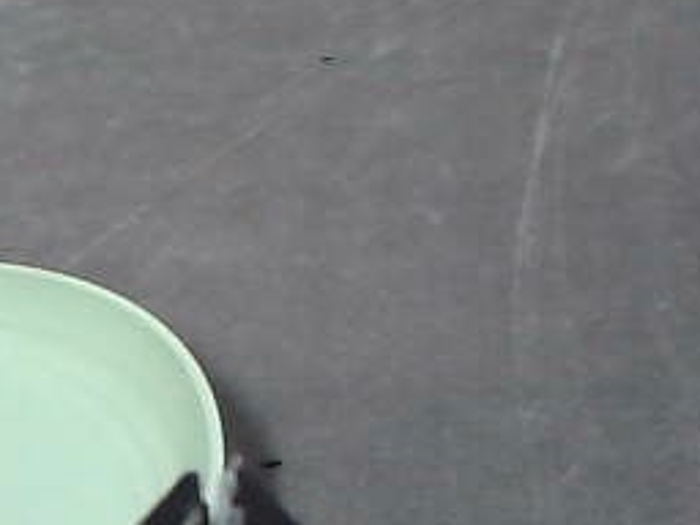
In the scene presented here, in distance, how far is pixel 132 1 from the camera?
59.2 cm

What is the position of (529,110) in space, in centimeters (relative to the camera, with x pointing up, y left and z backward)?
(5.6, -6.5, -46.5)

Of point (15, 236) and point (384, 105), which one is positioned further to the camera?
point (384, 105)

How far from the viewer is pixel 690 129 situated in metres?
0.443

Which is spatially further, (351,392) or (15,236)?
(15,236)

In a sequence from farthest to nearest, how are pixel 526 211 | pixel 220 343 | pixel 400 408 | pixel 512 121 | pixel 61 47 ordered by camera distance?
pixel 61 47 → pixel 512 121 → pixel 526 211 → pixel 220 343 → pixel 400 408

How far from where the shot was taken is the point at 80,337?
335 mm

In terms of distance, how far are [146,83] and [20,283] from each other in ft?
0.601

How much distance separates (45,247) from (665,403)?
206 mm

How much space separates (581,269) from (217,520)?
10.80 inches

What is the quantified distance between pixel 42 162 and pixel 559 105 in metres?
0.194

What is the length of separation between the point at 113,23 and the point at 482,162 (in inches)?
8.74

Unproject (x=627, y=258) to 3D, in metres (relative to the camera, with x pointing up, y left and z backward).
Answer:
(0.001, -0.082, -0.379)

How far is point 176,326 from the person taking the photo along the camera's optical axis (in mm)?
367

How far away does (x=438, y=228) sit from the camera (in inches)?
15.81

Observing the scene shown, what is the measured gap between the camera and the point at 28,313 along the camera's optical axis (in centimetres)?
34.4

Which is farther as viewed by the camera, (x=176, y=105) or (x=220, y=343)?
(x=176, y=105)

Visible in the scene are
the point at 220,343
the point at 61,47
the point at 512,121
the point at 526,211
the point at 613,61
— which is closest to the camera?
the point at 220,343

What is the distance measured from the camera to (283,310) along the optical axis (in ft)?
1.213

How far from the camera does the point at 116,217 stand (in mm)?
422

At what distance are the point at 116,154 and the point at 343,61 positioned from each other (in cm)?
10.9

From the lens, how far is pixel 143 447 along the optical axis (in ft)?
1.003

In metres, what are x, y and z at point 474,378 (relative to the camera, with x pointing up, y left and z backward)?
(-0.031, -0.033, -0.338)
